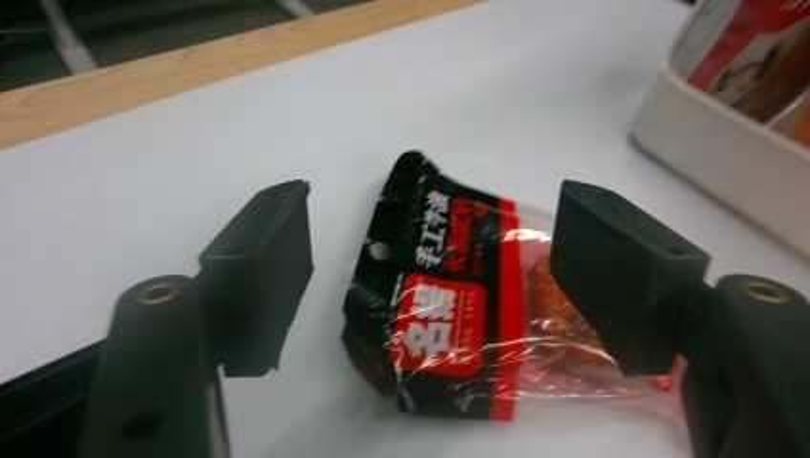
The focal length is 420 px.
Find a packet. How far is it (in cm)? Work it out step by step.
Location: (470, 338)
Edge pixels: (360, 258), (644, 392)
Apparent size = √((644 − 360)² + (392 − 258)²) = 314 px
True size ≈ 11.6 cm
Distance from the camera = focal length × true size ÷ apparent size = 420 × 11.6 ÷ 314 = 15.5 cm
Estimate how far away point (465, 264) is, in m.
0.179
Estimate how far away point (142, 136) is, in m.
0.210
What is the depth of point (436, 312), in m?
0.160
